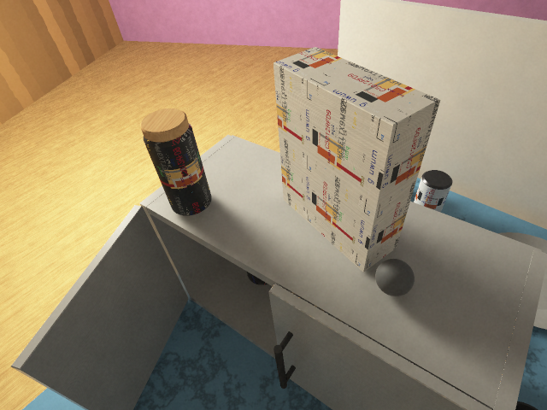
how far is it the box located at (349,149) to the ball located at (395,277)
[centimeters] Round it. 15
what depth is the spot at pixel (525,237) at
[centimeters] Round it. 78
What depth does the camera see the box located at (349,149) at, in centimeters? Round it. 34
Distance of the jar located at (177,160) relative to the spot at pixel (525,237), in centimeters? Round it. 79
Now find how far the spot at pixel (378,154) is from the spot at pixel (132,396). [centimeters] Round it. 59
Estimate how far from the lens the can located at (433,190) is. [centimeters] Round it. 77
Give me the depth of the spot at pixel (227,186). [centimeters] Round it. 56
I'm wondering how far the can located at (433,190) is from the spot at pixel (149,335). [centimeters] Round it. 66
